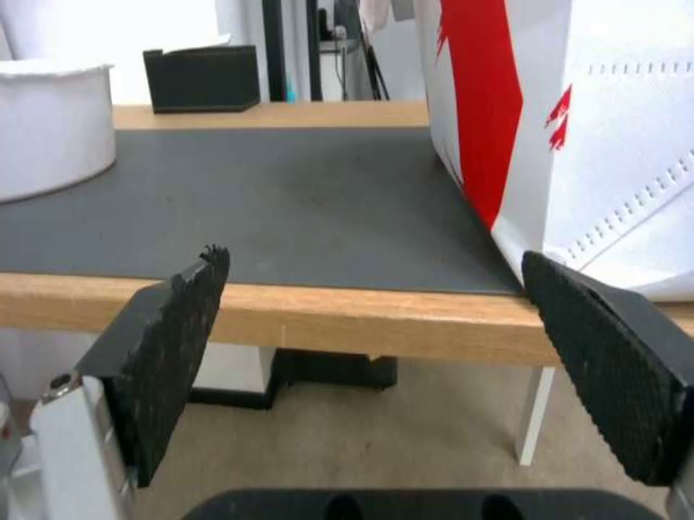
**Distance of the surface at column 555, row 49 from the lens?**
about 7.3 inches

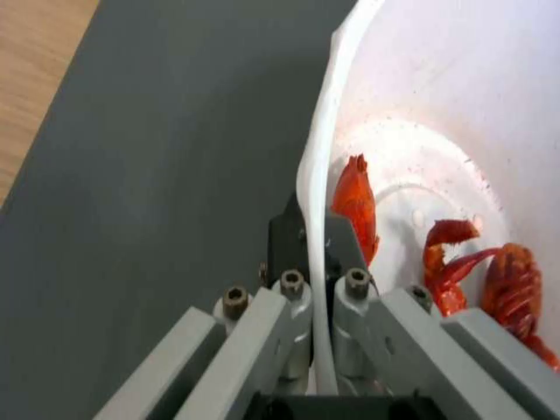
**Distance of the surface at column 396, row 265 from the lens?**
about 7.5 inches

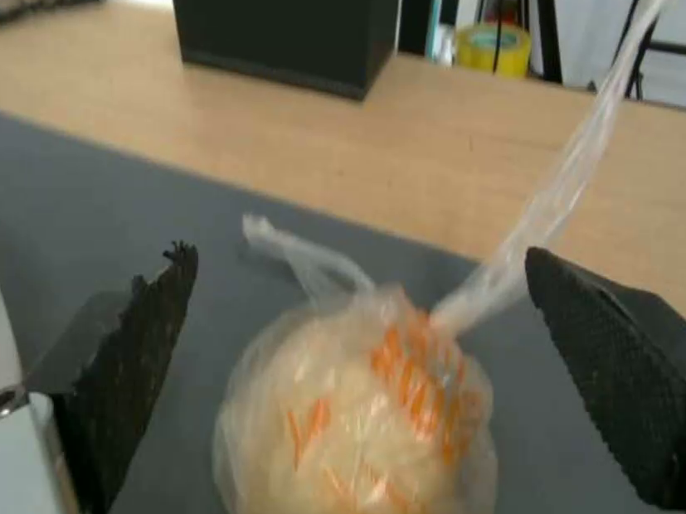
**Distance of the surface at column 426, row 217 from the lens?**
about 9.9 inches

